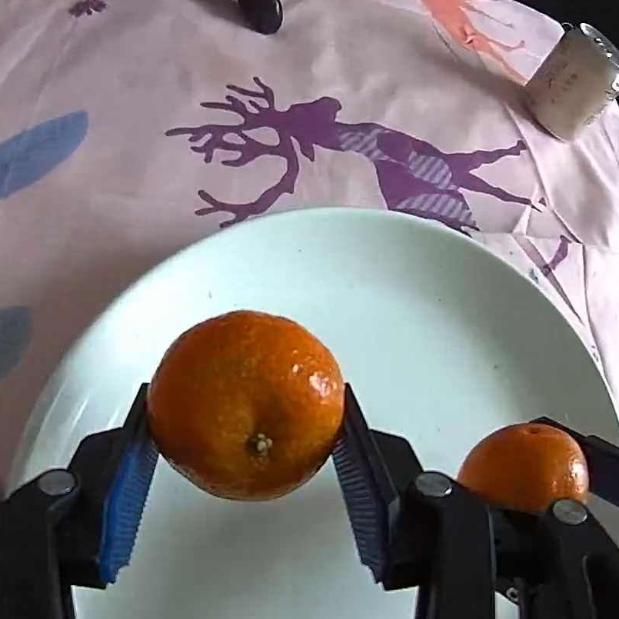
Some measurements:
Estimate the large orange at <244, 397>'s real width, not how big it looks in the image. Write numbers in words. Forty-three millimetres.
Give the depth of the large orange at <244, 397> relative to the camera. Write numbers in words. Ninety-two millimetres.
